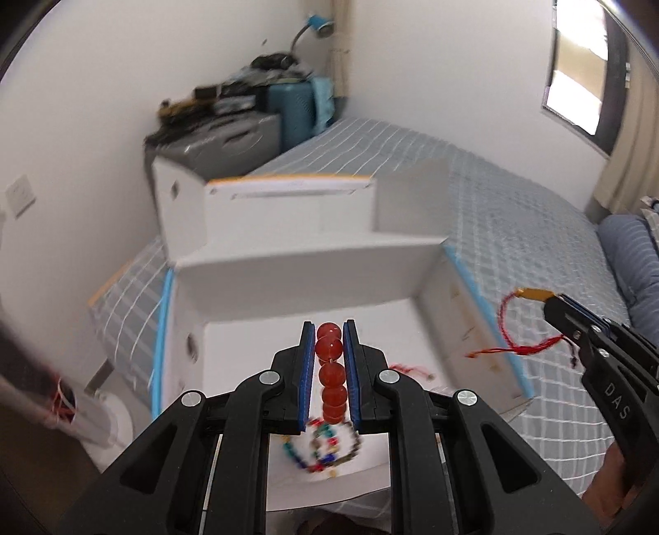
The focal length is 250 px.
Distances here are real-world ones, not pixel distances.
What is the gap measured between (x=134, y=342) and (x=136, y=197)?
59.9cm

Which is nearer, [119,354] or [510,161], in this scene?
[119,354]

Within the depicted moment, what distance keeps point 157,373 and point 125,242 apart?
752 mm

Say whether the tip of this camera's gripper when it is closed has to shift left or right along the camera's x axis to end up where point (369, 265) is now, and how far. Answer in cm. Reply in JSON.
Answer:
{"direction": "right", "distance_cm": 5.0}

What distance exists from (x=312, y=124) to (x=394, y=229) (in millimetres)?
749

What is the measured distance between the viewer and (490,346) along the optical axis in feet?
0.75

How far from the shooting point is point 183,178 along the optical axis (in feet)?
0.95

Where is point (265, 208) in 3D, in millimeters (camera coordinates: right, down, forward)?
(-117, -116, 452)

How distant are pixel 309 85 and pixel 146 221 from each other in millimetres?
817

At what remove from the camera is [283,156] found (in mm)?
786

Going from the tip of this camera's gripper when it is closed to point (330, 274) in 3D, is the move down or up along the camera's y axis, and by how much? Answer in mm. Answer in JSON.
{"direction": "up", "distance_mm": 30}

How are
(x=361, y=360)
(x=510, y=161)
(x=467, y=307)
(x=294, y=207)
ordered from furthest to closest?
(x=510, y=161), (x=294, y=207), (x=467, y=307), (x=361, y=360)

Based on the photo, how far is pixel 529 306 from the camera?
1.336ft

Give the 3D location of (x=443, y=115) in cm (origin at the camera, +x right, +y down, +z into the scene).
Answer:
(54.4, -73.3, 93.6)

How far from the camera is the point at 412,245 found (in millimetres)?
293

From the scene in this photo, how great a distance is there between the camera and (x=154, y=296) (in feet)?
1.06

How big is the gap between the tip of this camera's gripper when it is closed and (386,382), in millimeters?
61

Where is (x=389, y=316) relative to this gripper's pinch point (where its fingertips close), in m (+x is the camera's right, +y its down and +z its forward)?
(0.090, 0.032, 0.227)

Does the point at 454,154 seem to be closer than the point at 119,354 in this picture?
No

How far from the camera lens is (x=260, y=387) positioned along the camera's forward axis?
69mm

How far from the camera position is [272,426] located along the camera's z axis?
61 mm

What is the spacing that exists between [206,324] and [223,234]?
7.55 inches

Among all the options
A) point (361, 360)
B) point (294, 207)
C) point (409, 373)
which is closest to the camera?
point (361, 360)

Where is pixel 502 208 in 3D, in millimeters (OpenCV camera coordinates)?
(626, -222, 732)

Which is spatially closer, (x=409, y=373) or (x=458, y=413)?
(x=458, y=413)

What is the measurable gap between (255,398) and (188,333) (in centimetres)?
23.4

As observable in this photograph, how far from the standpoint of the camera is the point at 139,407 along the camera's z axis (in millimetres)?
251
